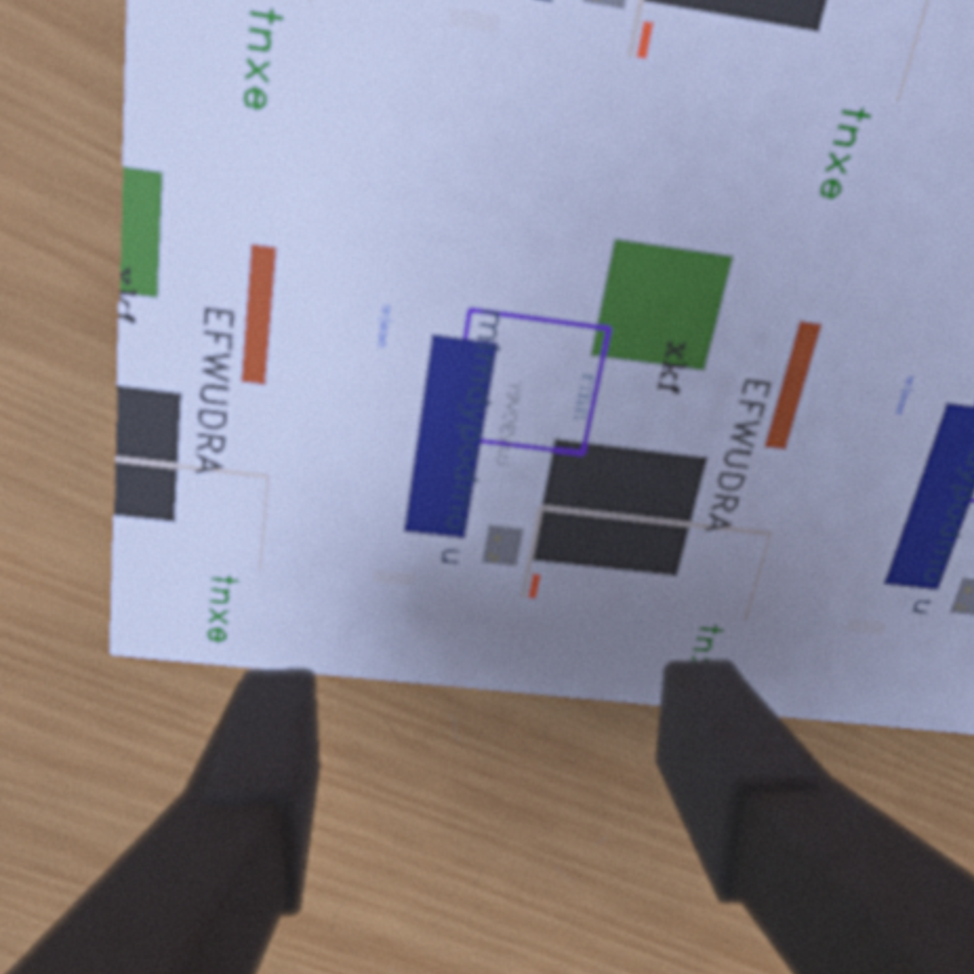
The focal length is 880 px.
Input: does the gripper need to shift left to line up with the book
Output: no
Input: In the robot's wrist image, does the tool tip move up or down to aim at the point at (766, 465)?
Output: up
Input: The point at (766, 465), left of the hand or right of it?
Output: right
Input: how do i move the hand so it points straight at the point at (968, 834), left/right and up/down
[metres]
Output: 0.120 m right / 0.081 m down
